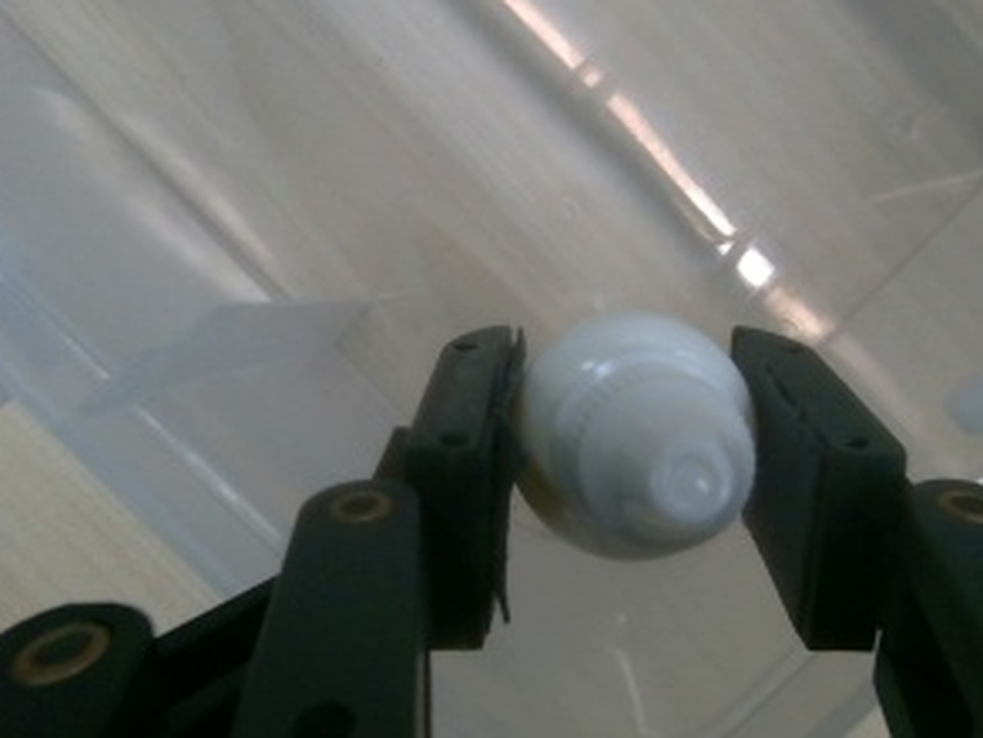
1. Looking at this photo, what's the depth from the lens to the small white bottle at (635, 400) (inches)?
Roughly 3.2 in from the viewpoint.
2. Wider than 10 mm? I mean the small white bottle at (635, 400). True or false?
True.
